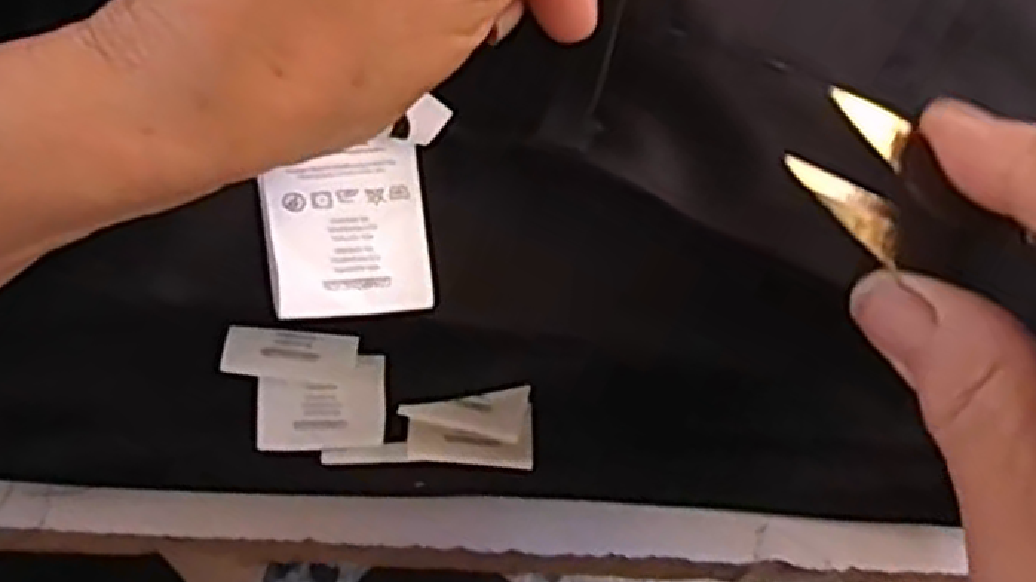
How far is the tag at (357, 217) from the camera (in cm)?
24.6
